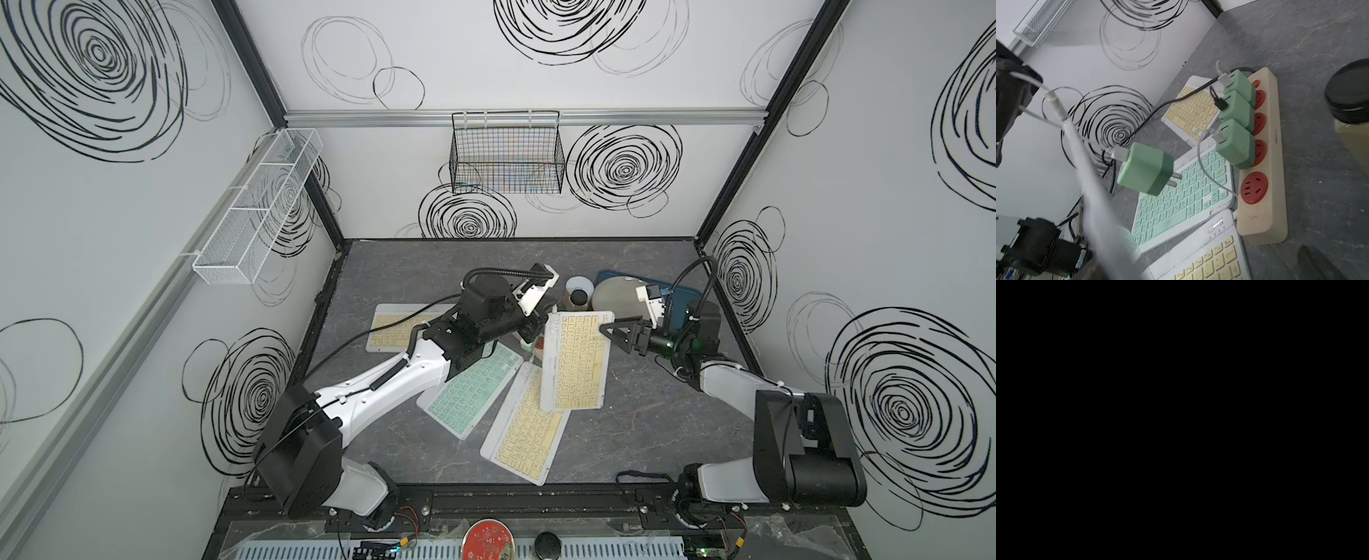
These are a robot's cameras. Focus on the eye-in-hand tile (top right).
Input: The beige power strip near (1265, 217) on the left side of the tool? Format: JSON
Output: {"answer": false}
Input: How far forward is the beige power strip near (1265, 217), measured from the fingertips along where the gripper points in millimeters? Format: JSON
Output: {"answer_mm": 116}
